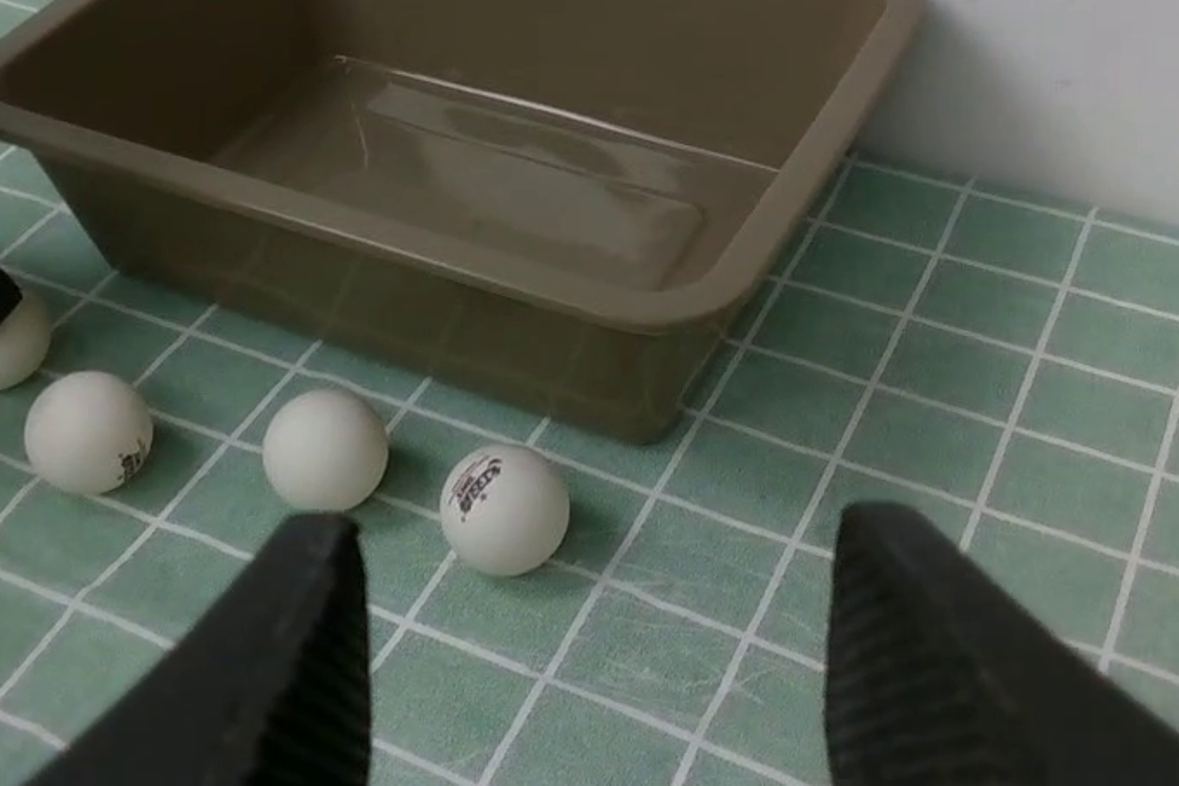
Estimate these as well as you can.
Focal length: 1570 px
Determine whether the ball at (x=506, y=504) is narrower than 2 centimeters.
No
